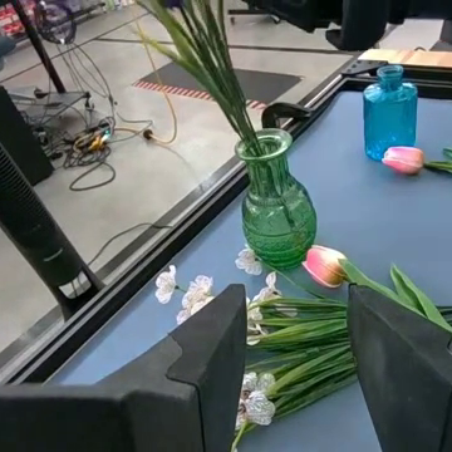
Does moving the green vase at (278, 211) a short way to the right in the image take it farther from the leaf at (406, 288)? No
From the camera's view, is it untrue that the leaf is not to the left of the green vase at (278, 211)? No
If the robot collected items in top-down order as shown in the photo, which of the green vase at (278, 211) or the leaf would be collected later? The leaf
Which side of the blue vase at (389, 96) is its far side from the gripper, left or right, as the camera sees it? Right
